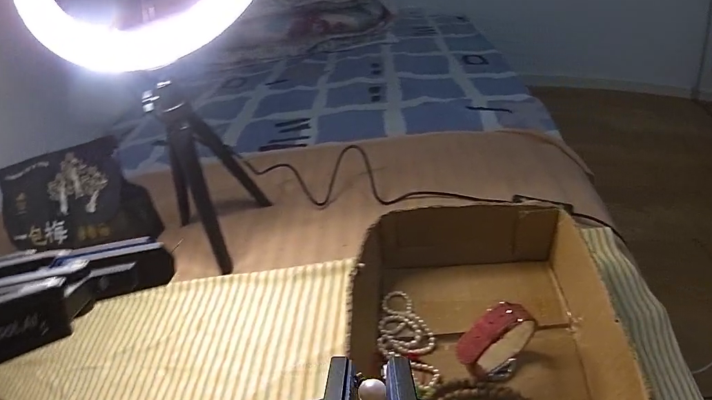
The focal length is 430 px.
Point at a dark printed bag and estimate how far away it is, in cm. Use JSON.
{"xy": [73, 198], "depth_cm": 41.8}
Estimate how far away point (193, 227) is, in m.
0.495
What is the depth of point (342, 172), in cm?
53.4
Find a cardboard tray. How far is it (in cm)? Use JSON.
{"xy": [456, 260], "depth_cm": 37.4}
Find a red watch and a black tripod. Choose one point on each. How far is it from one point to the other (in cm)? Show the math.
Red watch: at (502, 332), depth ≈ 25.7 cm
Black tripod: at (184, 126), depth ≈ 37.7 cm
Gap across the image ≈ 32.0 cm
Depth gap = 37.7 − 25.7 = 12.0 cm
Distance = √(gap across the image² + depth gap²) = √(32.0² + 12.0²) = 34.2 cm
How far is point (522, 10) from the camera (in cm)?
134.1
